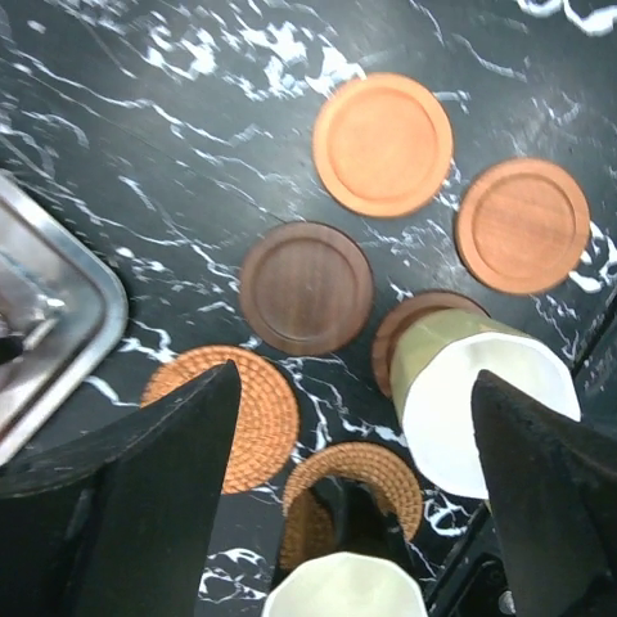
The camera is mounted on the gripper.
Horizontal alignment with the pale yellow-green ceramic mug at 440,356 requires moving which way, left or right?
From what I can see, right.
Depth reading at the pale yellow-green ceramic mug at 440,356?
9.0 inches, roughly.
